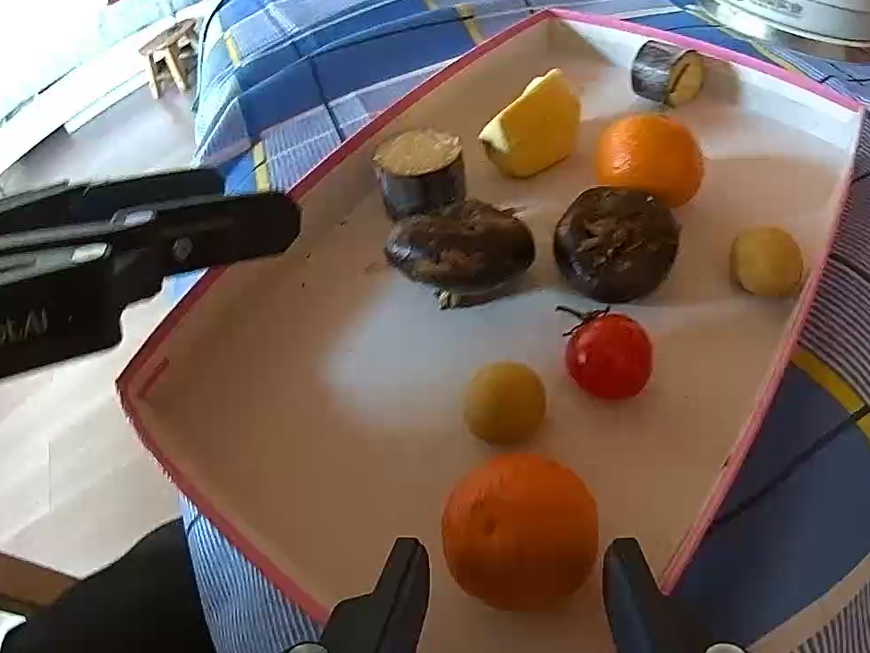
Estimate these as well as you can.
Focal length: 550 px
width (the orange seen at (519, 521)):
4 cm
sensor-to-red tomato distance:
15 cm
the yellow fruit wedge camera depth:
20 cm
